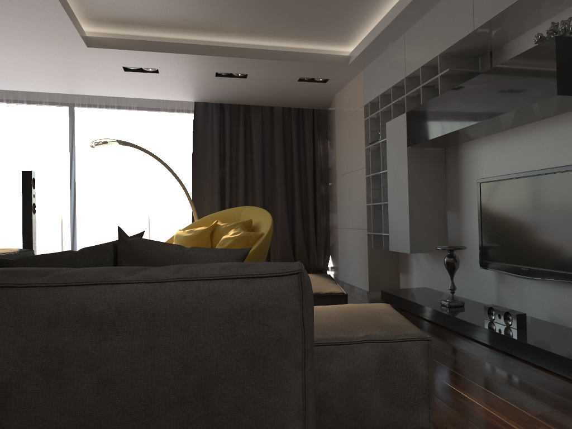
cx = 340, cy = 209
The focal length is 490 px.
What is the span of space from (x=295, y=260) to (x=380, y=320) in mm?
5690

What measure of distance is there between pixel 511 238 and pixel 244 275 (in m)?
2.43

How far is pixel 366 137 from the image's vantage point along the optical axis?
5.55 metres

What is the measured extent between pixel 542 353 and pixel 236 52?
13.1ft

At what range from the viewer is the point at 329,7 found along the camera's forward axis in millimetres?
4327

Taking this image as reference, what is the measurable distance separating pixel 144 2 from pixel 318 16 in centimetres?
150

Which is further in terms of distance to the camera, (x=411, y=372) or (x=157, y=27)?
(x=157, y=27)

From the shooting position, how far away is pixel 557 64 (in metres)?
2.62

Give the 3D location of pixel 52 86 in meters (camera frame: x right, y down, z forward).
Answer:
(-3.46, -1.48, 5.93)

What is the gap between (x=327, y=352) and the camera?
1.78 meters

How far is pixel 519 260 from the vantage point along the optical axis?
10.9 ft

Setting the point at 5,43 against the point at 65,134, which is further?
the point at 65,134

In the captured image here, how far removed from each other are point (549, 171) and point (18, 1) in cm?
396

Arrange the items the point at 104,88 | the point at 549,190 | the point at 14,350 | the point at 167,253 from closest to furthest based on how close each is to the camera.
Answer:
the point at 14,350
the point at 167,253
the point at 549,190
the point at 104,88

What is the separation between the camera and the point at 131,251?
1713 mm

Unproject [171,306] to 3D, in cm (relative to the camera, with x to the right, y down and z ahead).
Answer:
(-49, 28, 142)

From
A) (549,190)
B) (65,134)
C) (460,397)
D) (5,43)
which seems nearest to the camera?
(460,397)

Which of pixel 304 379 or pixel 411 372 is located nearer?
pixel 304 379

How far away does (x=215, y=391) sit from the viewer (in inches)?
55.2

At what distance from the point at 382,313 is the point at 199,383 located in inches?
38.3

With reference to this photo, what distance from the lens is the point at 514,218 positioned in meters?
3.37

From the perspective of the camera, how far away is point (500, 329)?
3.07 m

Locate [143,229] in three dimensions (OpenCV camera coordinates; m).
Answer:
(-2.81, 0.29, 7.00)
